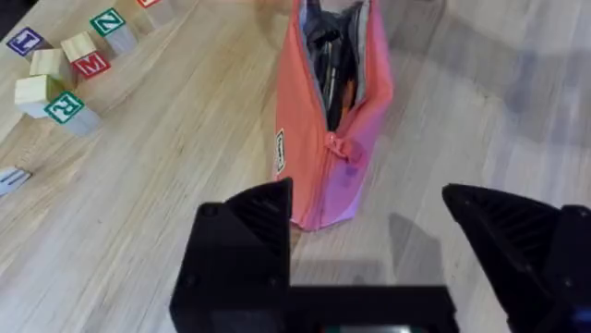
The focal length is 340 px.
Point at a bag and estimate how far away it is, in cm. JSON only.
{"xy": [317, 165], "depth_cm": 24.9}
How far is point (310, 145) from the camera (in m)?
0.252
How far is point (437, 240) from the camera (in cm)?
31.3
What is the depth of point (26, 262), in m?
0.308
